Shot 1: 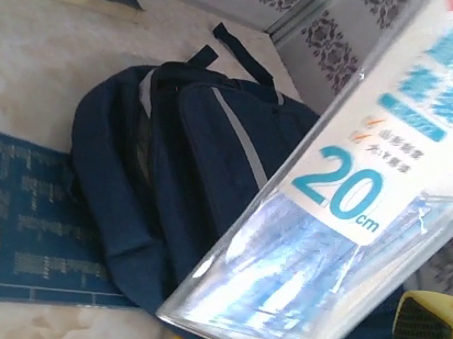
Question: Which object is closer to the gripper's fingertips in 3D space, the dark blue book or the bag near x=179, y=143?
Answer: The dark blue book

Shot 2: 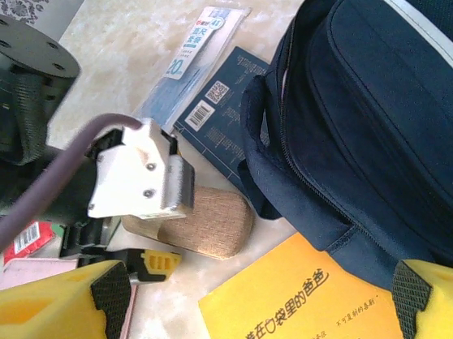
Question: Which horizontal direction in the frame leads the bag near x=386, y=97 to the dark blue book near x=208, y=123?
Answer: Left

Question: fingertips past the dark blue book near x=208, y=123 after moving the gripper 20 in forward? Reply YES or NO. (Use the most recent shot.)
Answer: YES

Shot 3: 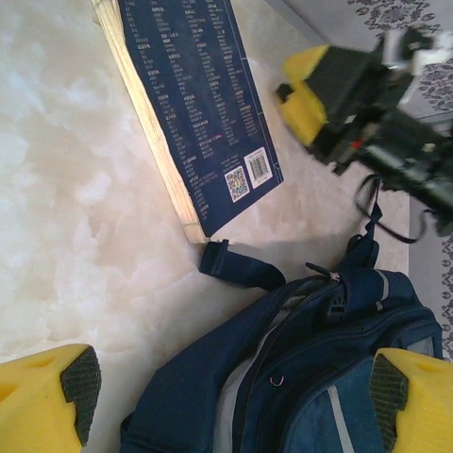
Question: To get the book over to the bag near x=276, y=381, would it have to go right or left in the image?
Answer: Right

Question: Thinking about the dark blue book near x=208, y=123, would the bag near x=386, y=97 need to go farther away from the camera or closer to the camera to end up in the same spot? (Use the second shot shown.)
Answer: Farther

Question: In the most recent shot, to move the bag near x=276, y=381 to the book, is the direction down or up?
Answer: Up

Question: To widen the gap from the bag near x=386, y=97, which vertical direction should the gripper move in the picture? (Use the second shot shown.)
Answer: Down

